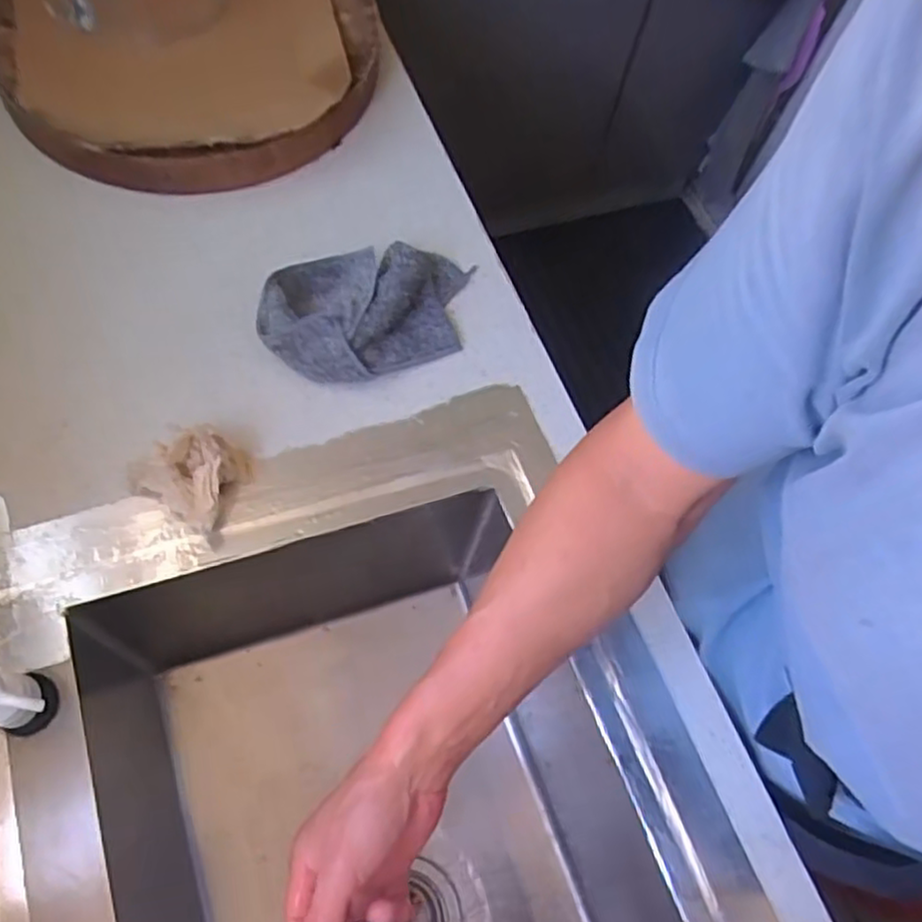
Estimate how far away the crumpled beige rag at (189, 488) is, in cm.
55.4
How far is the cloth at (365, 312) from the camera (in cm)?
62.0
